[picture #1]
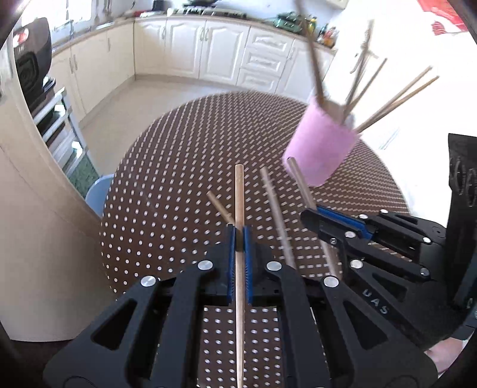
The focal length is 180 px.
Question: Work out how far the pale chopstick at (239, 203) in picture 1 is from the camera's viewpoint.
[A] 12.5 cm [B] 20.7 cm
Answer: [A]

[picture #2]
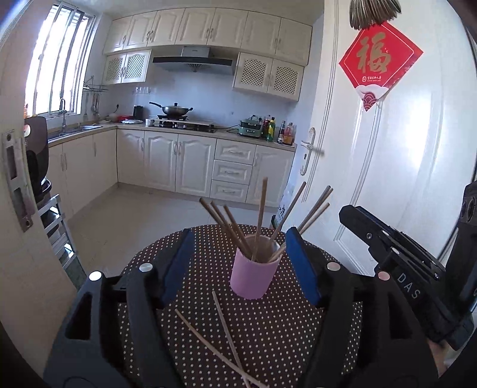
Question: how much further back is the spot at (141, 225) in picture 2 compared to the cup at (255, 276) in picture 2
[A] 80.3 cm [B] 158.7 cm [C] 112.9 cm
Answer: [C]

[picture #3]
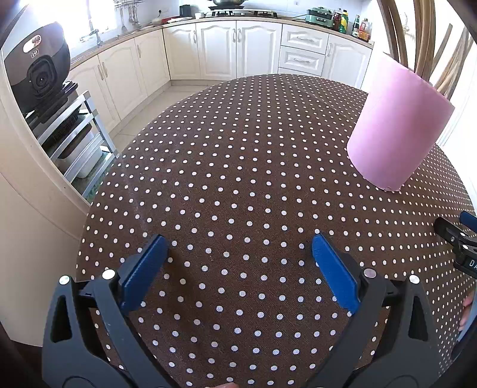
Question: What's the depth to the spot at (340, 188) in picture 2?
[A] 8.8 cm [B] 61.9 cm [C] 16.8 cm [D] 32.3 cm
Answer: [B]

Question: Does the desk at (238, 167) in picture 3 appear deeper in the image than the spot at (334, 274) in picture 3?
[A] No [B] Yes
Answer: [B]

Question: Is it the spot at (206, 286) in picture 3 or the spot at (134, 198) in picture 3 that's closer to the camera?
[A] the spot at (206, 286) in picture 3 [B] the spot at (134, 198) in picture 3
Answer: [A]

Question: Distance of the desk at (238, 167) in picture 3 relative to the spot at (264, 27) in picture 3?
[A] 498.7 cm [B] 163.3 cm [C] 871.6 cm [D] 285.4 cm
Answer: [B]

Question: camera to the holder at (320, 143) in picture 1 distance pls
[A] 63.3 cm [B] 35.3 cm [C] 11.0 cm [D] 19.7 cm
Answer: [D]

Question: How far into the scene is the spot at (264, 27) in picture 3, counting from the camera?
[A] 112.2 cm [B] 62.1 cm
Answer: [A]

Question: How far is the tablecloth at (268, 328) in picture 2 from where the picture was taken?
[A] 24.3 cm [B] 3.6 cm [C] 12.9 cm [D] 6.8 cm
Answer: [A]

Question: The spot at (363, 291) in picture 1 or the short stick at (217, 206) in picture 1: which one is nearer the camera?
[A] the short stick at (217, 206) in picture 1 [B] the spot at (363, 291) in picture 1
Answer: [B]

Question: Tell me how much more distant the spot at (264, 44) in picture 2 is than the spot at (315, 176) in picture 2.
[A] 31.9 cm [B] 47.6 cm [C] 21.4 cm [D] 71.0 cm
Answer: [D]

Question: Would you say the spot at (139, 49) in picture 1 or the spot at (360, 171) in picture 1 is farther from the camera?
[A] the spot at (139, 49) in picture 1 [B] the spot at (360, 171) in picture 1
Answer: [A]

